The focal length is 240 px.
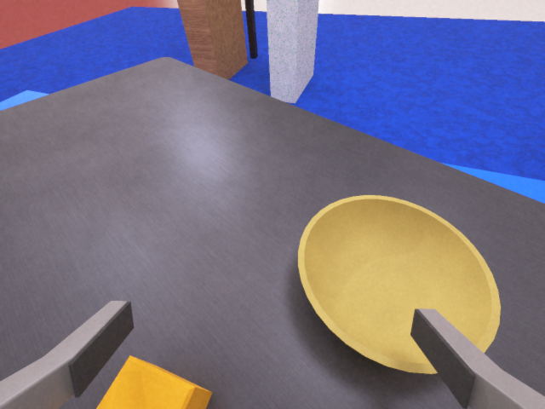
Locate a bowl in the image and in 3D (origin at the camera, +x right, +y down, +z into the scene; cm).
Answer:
(394, 277), at (6.4, 3.8, 12.8)

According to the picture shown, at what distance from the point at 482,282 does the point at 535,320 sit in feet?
0.122

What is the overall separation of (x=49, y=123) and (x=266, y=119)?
230 millimetres

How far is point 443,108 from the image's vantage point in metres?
1.715

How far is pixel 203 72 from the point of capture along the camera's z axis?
13.10 inches

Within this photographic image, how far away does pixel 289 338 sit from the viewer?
115 millimetres

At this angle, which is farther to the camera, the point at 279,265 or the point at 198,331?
the point at 279,265

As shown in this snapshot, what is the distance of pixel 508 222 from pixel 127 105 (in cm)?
36.0

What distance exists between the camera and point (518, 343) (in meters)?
0.110

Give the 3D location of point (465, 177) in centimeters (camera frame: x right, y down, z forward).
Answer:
(14.2, -2.0, 17.9)

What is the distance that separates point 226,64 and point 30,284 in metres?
2.339

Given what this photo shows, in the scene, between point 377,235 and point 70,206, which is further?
point 70,206

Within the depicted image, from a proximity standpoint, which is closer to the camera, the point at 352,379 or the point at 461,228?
the point at 352,379

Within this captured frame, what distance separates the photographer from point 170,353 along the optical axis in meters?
0.113

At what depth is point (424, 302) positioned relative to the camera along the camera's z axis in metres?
0.119

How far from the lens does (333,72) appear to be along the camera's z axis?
2.209 metres

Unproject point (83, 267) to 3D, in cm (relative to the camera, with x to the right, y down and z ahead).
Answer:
(-11.2, 3.7, 14.4)

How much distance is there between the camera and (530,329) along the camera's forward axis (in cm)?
11.3
